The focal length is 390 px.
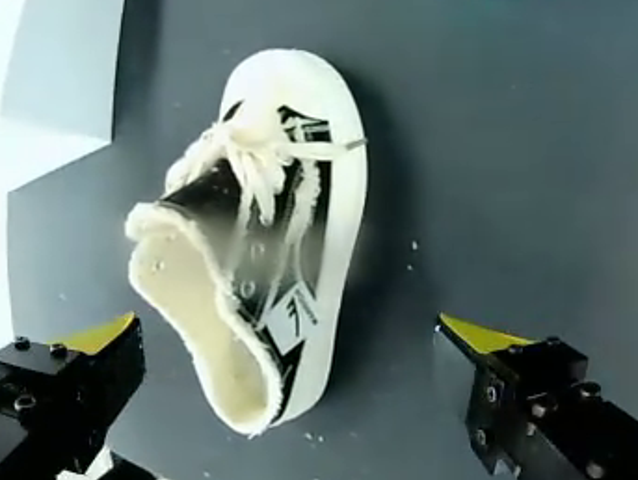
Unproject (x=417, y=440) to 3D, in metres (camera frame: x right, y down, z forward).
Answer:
(0.068, 0.137, 0.237)

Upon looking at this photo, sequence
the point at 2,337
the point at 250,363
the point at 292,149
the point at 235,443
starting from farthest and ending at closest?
the point at 2,337
the point at 235,443
the point at 250,363
the point at 292,149

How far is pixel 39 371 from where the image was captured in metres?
0.063

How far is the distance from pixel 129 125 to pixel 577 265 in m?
0.421

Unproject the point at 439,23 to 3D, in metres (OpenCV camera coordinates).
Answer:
(0.085, -0.143, 0.227)

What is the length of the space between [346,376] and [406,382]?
42 mm

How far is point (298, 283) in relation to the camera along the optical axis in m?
0.224

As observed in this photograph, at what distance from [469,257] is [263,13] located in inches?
10.05

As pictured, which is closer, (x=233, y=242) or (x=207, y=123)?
(x=233, y=242)

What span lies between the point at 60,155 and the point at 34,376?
449 millimetres

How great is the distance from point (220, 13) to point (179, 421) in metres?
0.395

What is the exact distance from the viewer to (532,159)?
0.674 ft

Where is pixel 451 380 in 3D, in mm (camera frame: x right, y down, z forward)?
(38, 41, 103)

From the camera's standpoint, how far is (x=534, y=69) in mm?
201

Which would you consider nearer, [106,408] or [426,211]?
[106,408]

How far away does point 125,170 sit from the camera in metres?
0.374

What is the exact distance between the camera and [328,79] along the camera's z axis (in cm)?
23.1

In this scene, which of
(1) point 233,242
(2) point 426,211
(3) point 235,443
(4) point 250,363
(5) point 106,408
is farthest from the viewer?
(3) point 235,443

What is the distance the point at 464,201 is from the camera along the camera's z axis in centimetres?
22.7

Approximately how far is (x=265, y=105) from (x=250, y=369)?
0.572ft

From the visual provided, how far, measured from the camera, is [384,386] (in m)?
0.249

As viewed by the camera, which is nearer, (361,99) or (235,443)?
(361,99)

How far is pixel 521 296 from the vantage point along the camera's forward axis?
0.210 meters
